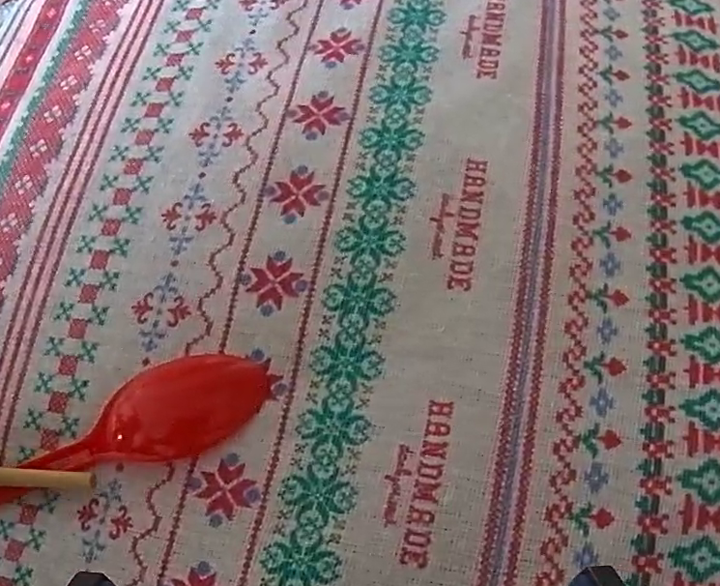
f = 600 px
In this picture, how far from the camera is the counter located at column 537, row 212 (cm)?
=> It's roughly 19.2 cm from the lens.
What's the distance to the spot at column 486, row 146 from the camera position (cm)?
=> That's 20.4 cm.
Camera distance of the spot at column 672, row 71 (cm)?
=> Roughly 20.6 cm from the viewpoint.
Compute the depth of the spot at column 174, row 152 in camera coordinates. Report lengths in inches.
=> Approximately 8.7 in.
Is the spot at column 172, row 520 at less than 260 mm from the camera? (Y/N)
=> Y
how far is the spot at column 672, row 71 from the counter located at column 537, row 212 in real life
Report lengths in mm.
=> About 73 mm apart.
